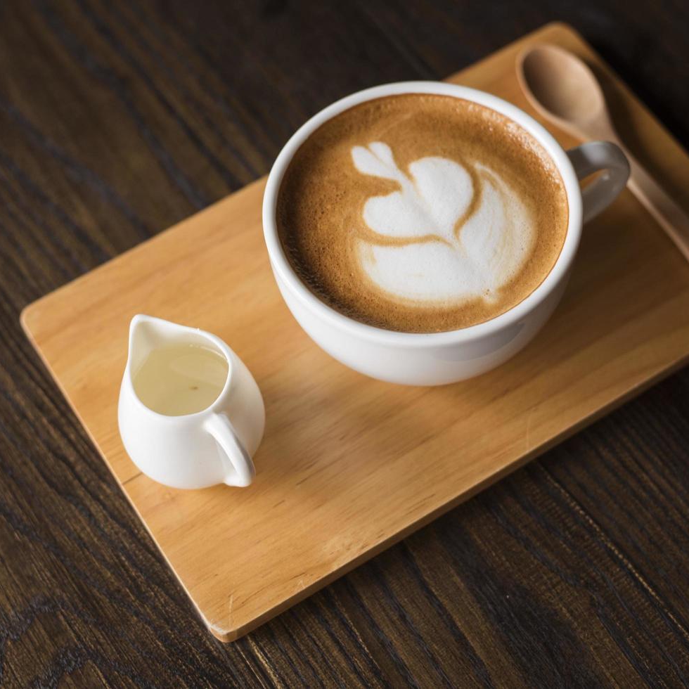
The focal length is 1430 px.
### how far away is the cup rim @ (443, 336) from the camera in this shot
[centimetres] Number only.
46.2

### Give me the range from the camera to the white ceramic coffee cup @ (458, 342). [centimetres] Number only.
46.1

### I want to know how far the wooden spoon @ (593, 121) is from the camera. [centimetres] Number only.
56.3

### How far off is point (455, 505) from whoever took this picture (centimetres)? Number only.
50.2

